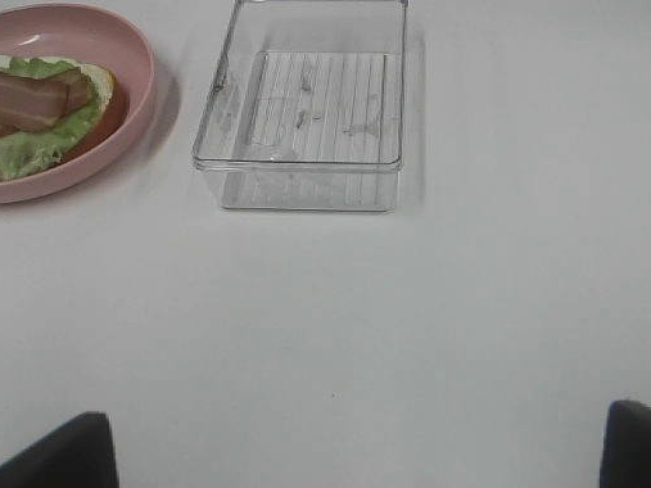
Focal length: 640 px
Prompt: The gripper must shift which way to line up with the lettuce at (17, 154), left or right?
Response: left

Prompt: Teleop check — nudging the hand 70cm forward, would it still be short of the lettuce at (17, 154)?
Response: no

